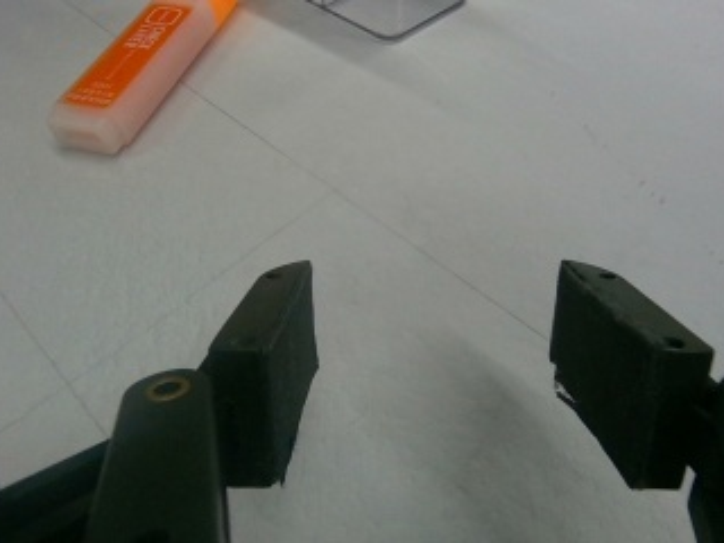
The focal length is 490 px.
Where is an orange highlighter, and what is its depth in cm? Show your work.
Position in the image: (102, 109)
Opposite edges: (116, 42), (168, 92)
Size in the image = sqrt((168 - 116)**2 + (92 - 42)**2) = 72 px
Real size ~ 2.6 cm
Depth = focal length * real size / size in the image = 490 * 2.6 / 72 = 17.7 cm
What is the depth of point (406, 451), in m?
0.115
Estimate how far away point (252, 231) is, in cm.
15.2
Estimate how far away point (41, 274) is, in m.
0.142
